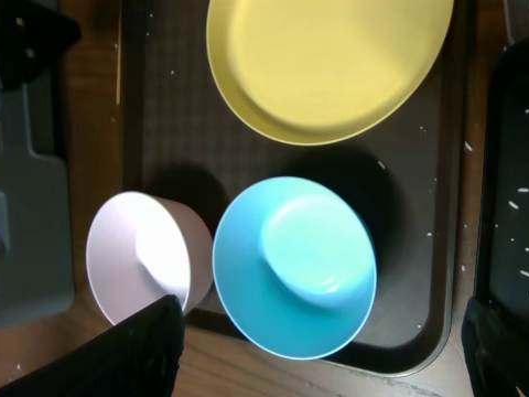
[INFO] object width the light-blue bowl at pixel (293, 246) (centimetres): 11.6
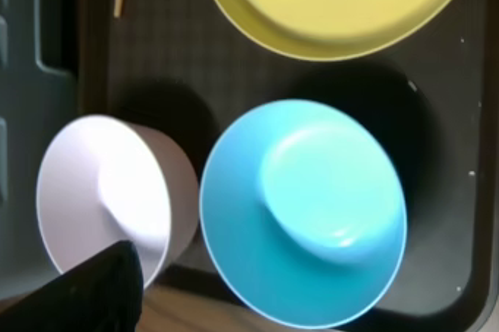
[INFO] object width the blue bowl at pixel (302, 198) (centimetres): 11.6
